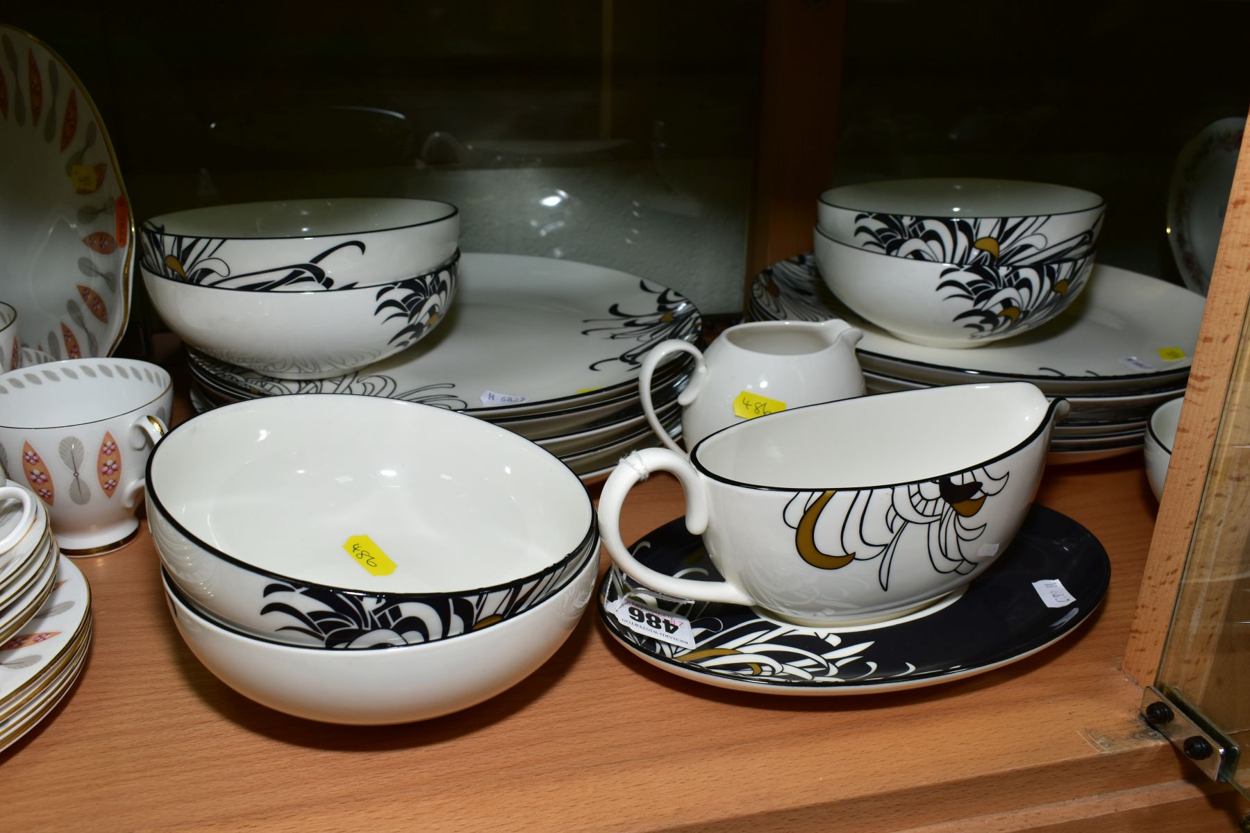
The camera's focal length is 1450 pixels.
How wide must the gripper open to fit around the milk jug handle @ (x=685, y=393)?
approximately 0.025 m
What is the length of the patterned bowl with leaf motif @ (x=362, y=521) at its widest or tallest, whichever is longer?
approximately 0.174 m
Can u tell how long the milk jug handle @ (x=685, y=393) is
approximately 0.043 m
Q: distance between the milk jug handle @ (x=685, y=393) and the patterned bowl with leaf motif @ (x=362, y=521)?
approximately 0.143 m
